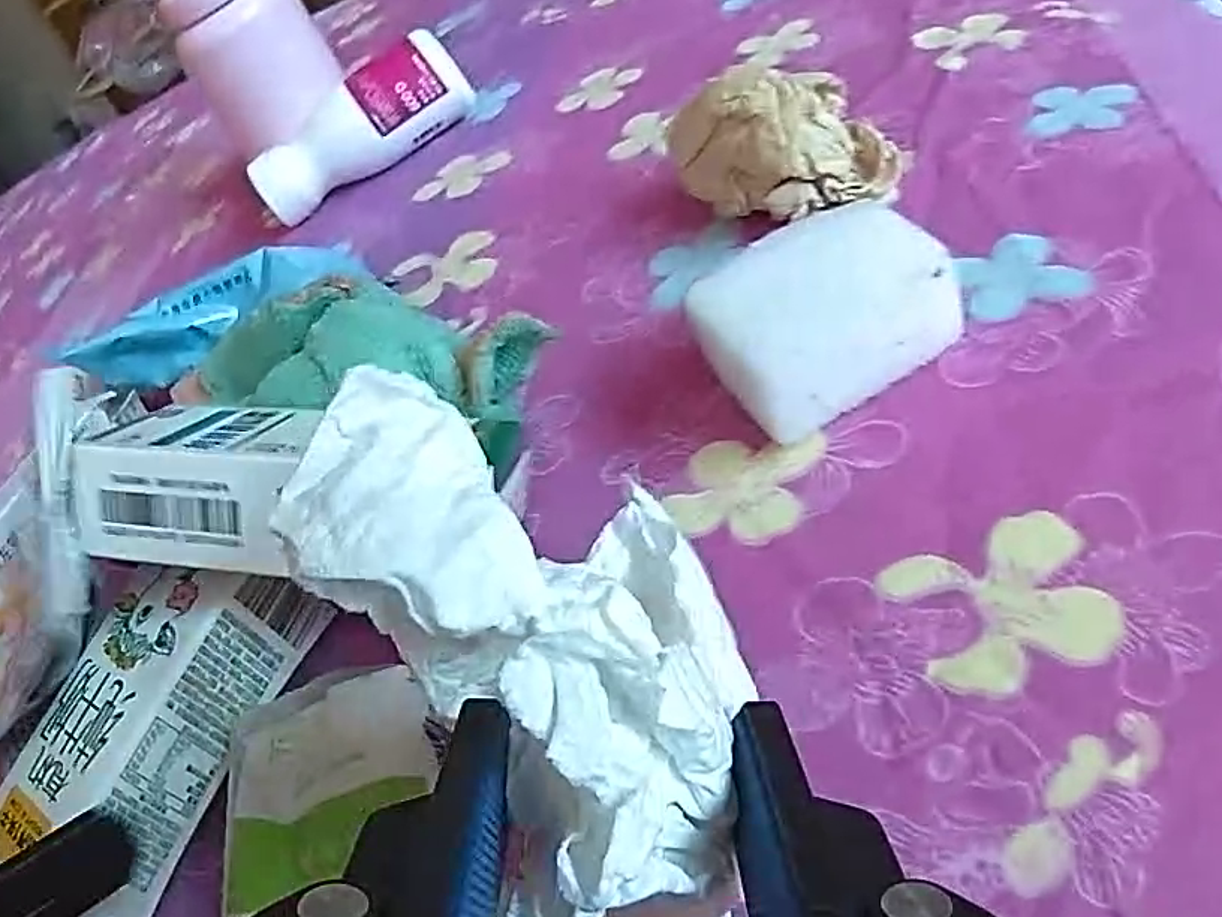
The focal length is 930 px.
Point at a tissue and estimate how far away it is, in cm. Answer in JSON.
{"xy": [613, 667], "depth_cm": 11.3}
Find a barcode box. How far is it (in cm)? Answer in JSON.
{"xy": [181, 484], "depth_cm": 19.3}
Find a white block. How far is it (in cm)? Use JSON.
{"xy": [837, 303], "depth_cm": 20.1}
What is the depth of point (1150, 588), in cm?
16.1
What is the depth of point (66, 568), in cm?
20.2
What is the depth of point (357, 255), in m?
0.374
